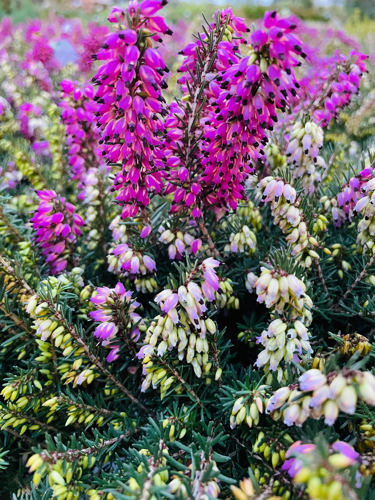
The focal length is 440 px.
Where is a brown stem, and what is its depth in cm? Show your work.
Position in the image: (99, 362)
Edge pixels: (50, 305), (152, 416)
Apparent size = sqrt((152 - 50)**2 + (416 - 305)**2) = 151 px
Physical size ~ 5.0 cm
Depth = focal length * physical size / apparent size = 440 * 5.0 / 151 = 14.6 cm
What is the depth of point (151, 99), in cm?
13.1
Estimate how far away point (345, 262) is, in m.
0.172
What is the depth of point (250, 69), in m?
0.117
